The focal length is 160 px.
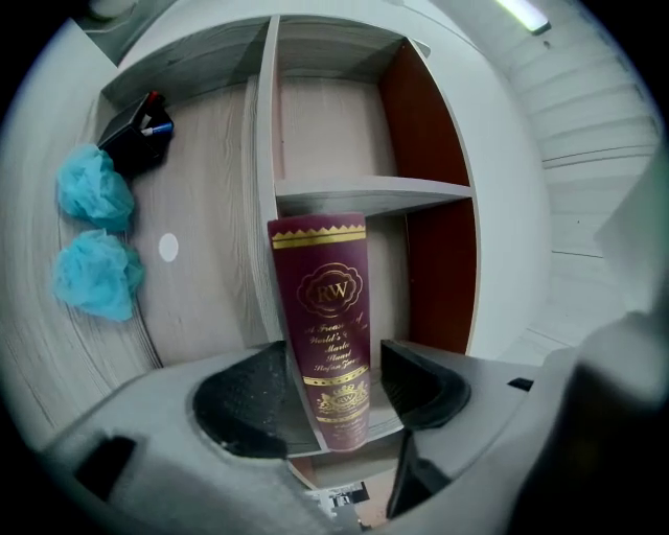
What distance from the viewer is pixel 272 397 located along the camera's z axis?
2.46 inches

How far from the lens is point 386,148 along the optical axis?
0.243 metres

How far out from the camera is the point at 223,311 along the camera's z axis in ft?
0.726

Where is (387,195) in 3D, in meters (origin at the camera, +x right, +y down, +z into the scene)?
(0.046, -0.062, 0.130)

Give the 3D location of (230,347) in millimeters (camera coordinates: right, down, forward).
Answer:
(-183, 144, 228)

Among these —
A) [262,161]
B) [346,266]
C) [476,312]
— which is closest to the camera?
[346,266]

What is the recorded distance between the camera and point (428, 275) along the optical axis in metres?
0.230

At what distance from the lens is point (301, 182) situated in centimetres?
10.1

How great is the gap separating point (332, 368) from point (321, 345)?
1.7 centimetres

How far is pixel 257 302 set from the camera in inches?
9.08

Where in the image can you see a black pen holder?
[137, 137]

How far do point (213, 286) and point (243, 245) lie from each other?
85 millimetres

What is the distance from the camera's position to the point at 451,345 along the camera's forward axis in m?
0.188

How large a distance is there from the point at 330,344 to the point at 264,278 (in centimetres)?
17.5

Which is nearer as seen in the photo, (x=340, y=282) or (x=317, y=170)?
(x=340, y=282)

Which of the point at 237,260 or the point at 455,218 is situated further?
the point at 237,260

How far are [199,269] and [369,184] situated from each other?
27.1 centimetres

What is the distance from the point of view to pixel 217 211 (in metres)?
0.203
